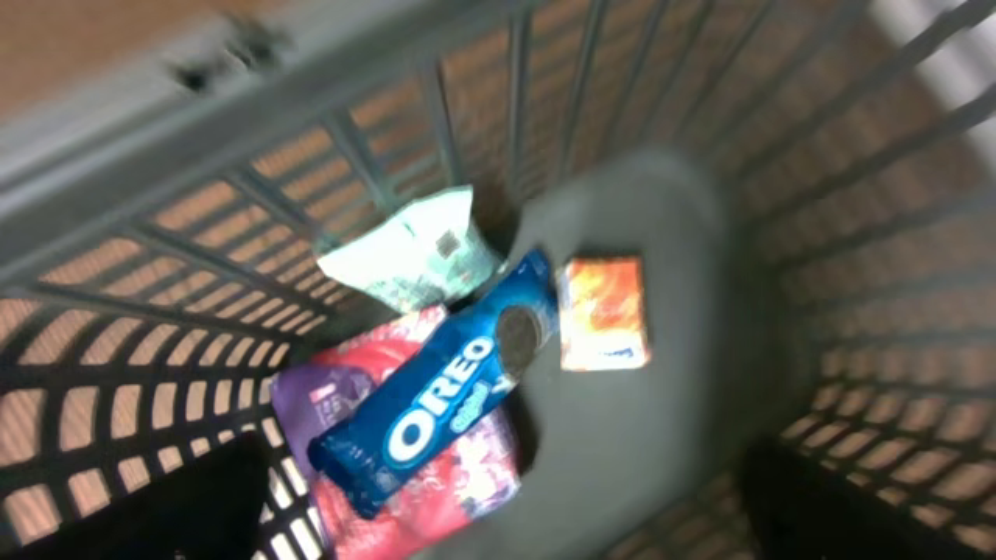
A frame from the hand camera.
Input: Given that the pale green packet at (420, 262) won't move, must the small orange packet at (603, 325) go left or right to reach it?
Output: Left.
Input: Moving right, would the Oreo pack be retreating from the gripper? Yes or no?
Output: No.
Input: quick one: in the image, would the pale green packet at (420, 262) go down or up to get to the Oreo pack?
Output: Down.
